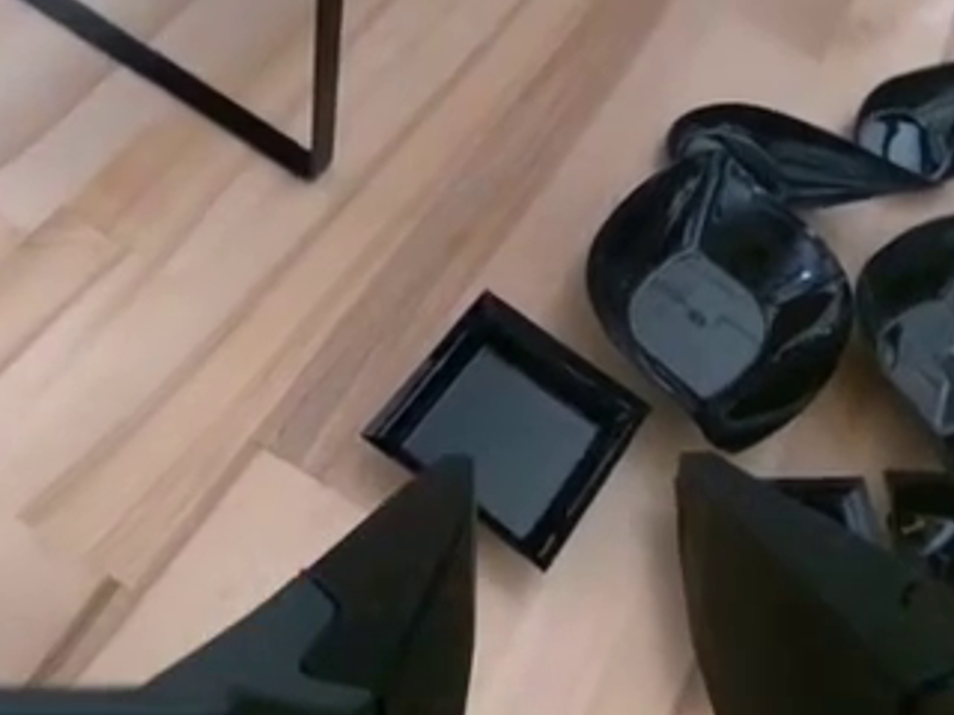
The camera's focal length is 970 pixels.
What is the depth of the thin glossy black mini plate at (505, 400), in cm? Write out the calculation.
True span ≈ 6.2 cm
Opposite edges: (425, 363), (598, 489)
Apparent span = √((598 − 425)² + (489 − 363)²) = 214 px
Distance from the camera = focal length × true span ÷ apparent span = 970 × 6.2 ÷ 214 = 28.1 cm
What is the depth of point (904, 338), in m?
0.315
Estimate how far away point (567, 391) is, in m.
0.292
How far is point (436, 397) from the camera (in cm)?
28.2
